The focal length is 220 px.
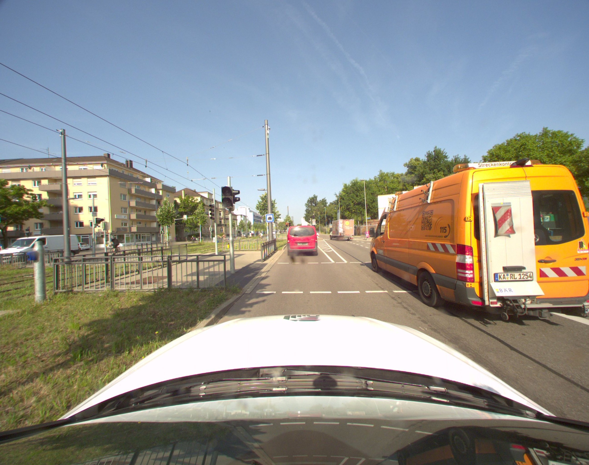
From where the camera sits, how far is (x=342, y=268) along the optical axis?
8882 millimetres

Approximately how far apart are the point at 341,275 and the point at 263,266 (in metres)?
3.58

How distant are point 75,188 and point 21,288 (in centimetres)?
5134

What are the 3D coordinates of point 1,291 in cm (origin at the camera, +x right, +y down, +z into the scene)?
(-911, 181, 674)

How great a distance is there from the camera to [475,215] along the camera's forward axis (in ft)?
11.0

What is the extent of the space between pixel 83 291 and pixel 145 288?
1.62 meters

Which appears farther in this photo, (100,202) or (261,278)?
(100,202)

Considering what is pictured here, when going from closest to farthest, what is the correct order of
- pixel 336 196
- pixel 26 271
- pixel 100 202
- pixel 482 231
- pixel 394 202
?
pixel 482 231 < pixel 394 202 < pixel 26 271 < pixel 100 202 < pixel 336 196

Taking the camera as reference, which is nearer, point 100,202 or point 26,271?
point 26,271

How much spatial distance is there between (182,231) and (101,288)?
6639cm

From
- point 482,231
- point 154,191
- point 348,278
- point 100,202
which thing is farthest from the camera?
point 154,191

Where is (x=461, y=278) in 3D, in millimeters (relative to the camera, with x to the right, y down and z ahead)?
(2577, 735, 3481)

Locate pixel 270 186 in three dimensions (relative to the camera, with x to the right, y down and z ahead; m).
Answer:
(-2.12, -3.31, 16.49)

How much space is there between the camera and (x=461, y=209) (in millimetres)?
3524

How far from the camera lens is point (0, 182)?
27.7 metres

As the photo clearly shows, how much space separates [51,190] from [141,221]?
1500 cm

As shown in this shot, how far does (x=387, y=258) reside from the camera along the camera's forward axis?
6583 millimetres

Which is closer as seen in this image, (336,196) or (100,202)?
(100,202)

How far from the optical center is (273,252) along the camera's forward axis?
52.6 feet

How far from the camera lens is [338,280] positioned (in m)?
6.77

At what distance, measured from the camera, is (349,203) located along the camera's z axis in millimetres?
62880

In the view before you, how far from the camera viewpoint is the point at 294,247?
1282 centimetres

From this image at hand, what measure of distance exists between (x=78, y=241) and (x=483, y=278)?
3165 cm
